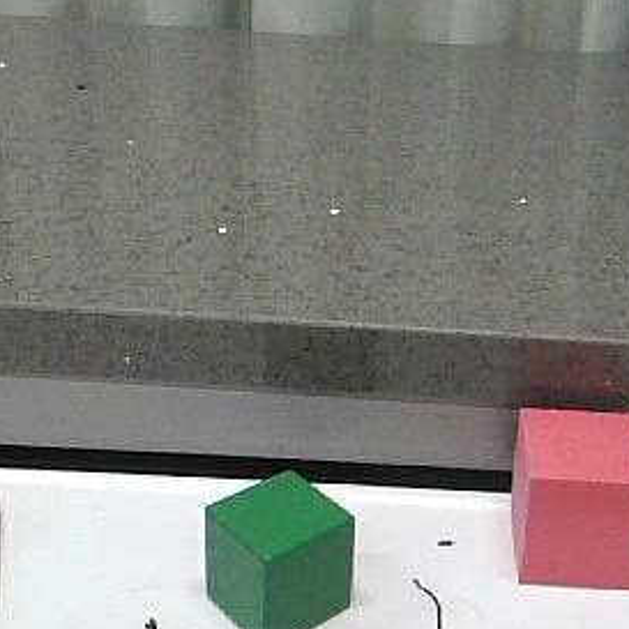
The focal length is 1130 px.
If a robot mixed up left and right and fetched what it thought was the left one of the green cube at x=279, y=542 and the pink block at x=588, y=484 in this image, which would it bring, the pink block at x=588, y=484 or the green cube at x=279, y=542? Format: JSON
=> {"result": "the pink block"}
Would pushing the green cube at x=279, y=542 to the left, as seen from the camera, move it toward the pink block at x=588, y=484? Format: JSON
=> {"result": "no"}
